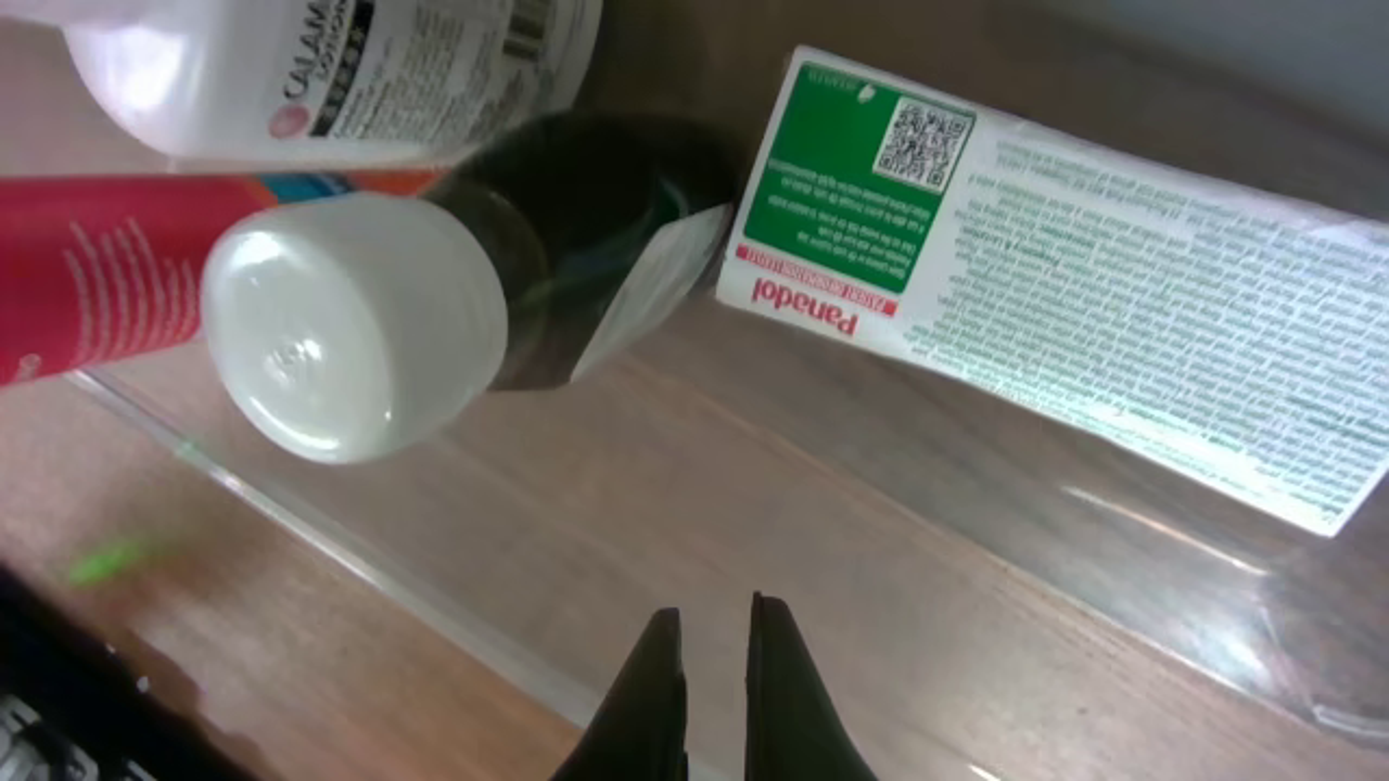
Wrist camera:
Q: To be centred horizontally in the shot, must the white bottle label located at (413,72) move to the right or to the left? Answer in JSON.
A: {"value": "right"}
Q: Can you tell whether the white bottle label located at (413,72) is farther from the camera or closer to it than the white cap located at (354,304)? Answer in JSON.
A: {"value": "farther"}
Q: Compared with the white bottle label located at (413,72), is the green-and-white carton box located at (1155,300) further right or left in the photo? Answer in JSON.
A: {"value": "right"}
